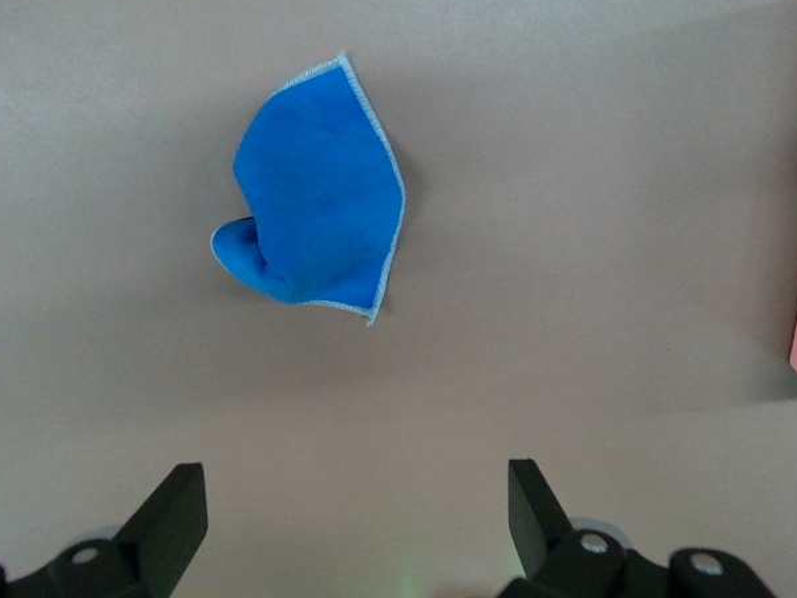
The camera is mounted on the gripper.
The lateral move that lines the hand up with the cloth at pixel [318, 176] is 0.041 m left.
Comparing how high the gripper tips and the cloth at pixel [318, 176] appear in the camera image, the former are lower.
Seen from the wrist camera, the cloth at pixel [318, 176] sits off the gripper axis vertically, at 0.111 m up.
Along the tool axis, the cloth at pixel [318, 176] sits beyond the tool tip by 0.222 m.
